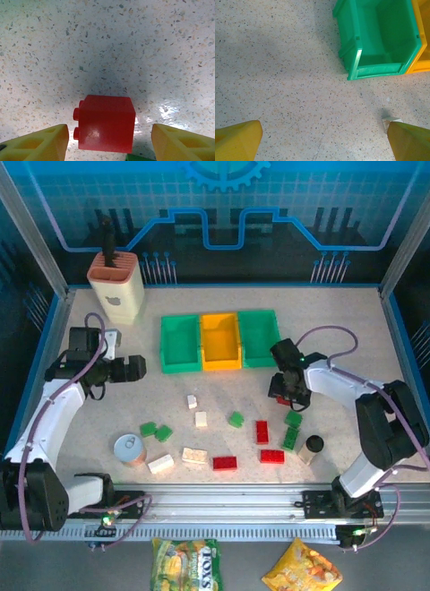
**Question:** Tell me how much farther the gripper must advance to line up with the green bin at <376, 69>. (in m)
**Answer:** Approx. 0.157 meters.

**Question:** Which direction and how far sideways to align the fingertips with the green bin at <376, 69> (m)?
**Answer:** Right: 0.095 meters.

